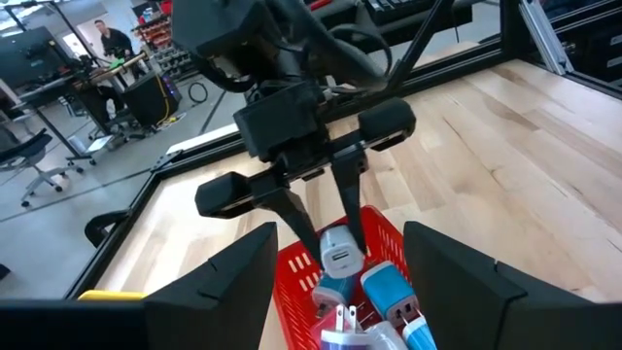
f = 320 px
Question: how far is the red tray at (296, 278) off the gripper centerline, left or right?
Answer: 26 mm to the left to line up with the red tray at (296, 278).

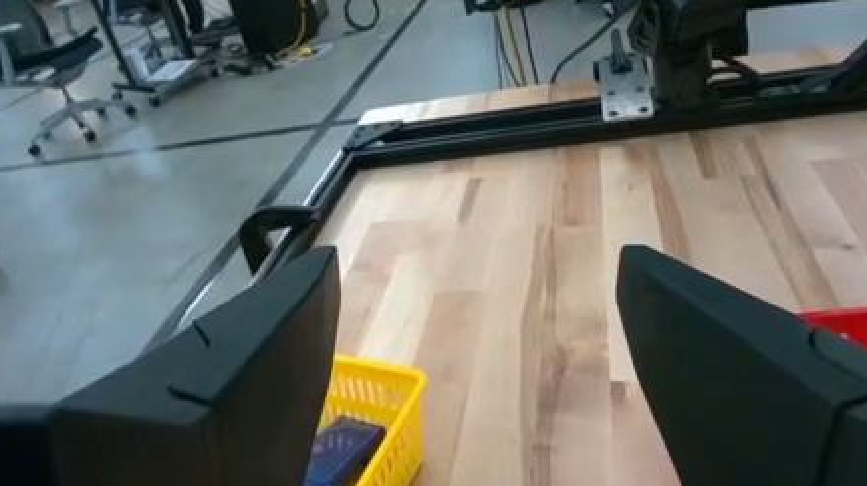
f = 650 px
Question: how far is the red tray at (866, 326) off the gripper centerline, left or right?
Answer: 208 mm to the right to line up with the red tray at (866, 326).

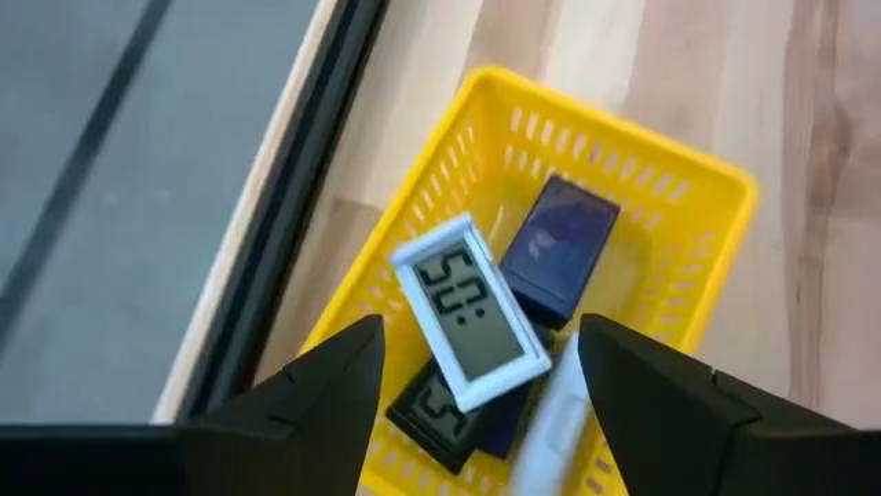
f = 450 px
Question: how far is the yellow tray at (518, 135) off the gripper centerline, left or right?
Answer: 21 mm to the right to line up with the yellow tray at (518, 135).

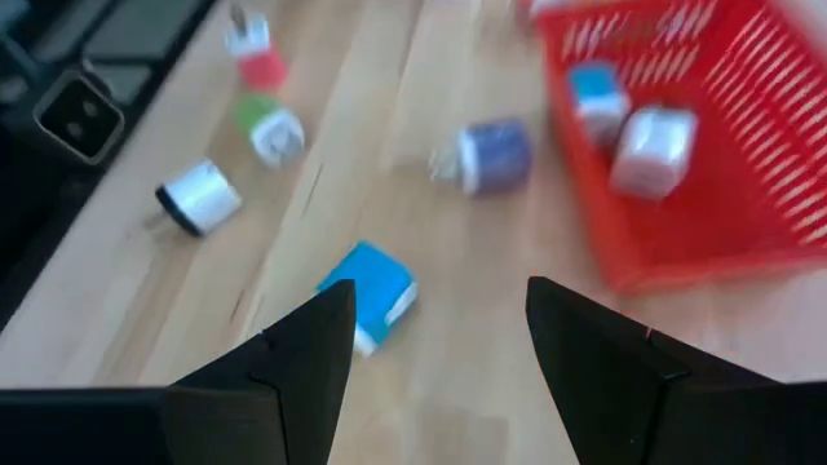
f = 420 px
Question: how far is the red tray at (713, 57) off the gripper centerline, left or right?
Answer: 157 mm to the right to line up with the red tray at (713, 57).

